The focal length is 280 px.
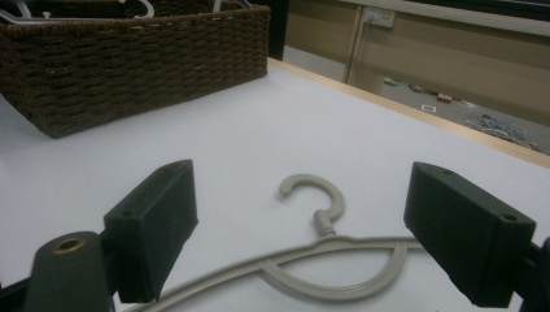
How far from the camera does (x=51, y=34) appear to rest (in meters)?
0.297

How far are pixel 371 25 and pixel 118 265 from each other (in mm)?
1873

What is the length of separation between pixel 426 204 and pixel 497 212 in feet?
0.076

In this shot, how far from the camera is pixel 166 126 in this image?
14.78 inches

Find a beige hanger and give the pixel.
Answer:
(324, 259)

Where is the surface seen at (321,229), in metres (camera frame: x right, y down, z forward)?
(0.040, 0.063, 0.242)

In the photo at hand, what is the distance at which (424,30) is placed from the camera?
148.0 cm

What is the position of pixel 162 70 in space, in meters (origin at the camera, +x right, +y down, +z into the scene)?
(-0.158, -0.120, 0.396)

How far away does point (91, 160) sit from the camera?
0.307 metres

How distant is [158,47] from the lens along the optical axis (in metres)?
0.379

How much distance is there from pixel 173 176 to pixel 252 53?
0.468m

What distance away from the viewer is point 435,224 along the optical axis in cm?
8.6

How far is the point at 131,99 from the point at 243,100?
16.3 cm

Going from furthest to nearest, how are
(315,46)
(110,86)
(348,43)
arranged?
(315,46) > (348,43) > (110,86)

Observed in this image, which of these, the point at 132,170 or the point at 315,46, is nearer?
the point at 132,170

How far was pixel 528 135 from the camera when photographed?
1.831 meters

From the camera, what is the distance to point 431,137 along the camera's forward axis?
403 mm

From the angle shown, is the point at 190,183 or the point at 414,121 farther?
the point at 414,121
